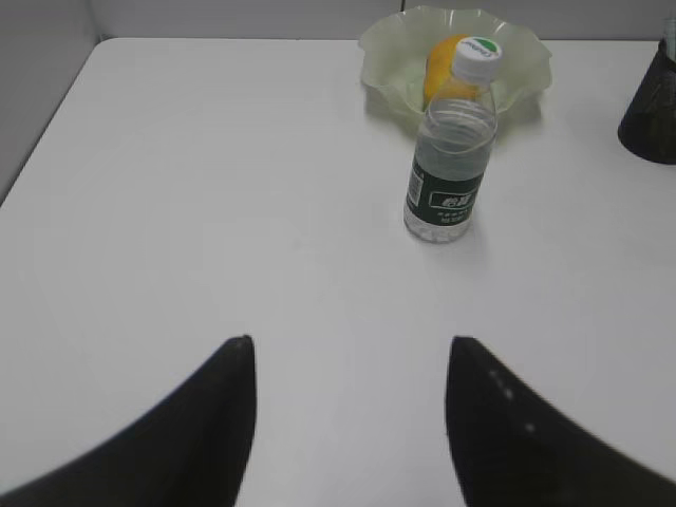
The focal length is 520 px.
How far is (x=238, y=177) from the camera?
19.92 inches

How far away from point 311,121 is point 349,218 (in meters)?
0.151

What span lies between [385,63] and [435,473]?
440mm

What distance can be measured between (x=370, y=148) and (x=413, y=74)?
14.7 cm

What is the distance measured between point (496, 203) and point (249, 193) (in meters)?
0.233

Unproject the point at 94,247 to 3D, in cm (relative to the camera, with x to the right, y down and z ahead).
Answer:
(-20.6, 1.1, 44.3)

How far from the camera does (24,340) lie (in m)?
0.383

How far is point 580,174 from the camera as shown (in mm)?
518

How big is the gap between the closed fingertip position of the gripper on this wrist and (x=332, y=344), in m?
0.269

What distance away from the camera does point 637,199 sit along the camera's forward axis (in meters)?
0.496

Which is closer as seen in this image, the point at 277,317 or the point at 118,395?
the point at 118,395

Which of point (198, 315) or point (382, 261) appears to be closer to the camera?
point (198, 315)

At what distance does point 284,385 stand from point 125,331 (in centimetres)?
12.8

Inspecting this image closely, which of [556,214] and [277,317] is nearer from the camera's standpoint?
[277,317]

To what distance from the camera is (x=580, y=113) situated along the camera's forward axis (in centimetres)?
58.9

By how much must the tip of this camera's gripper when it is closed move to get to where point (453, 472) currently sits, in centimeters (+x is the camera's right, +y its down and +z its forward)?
(6.9, 11.3, 20.6)

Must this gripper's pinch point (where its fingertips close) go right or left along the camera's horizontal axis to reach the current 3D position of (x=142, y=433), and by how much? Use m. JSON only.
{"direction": "left", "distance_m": 0.032}

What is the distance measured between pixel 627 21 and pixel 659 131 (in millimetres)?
251

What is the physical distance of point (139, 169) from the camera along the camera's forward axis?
20.10 inches

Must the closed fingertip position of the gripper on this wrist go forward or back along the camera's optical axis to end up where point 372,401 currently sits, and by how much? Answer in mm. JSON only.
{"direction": "forward", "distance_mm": 236}

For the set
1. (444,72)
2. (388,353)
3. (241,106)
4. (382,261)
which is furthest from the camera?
(241,106)

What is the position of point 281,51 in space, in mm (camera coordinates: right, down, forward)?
(-73, -235, 668)

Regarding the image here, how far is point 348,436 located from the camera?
0.340m

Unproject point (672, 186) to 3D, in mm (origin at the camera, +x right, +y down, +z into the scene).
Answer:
(324, -46, 508)

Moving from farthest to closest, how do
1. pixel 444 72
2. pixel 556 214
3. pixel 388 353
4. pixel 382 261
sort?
pixel 444 72
pixel 556 214
pixel 382 261
pixel 388 353

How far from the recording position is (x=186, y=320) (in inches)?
15.59

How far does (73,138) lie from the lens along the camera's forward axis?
54.1 centimetres
